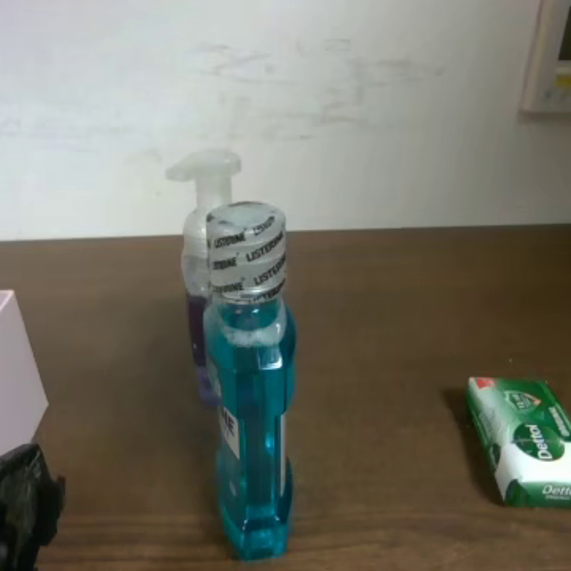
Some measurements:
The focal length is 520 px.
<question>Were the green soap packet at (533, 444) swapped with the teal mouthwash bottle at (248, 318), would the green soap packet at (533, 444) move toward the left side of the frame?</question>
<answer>yes</answer>
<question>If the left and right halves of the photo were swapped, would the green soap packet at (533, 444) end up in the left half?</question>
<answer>yes</answer>
